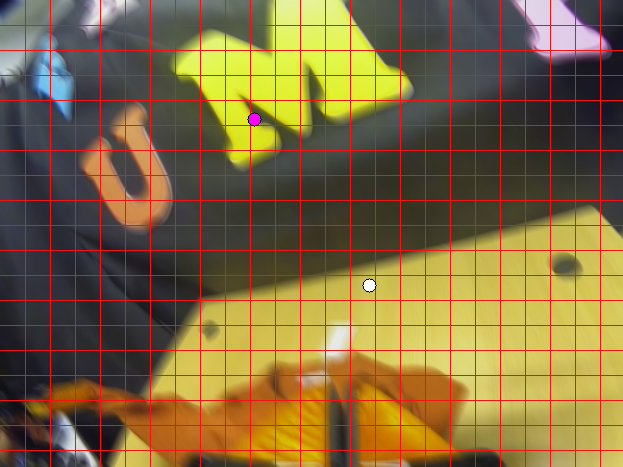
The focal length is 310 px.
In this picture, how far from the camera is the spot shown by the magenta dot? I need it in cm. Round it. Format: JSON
{"answer_cm": 51}
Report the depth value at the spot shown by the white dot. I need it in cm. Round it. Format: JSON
{"answer_cm": 65}
